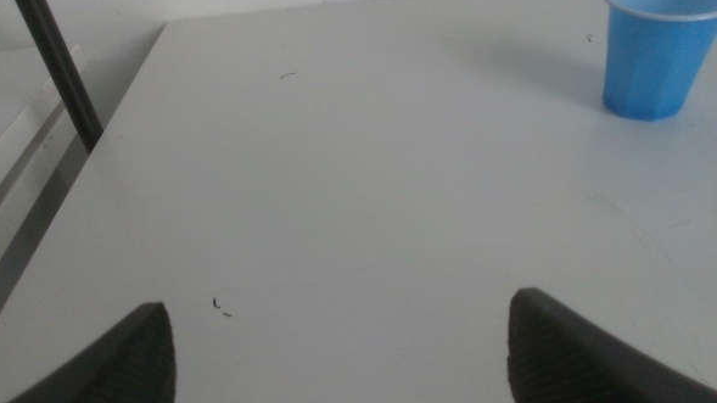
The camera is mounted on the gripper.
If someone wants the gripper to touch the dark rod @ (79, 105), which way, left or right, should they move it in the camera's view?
left
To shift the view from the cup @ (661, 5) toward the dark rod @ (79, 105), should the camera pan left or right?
left
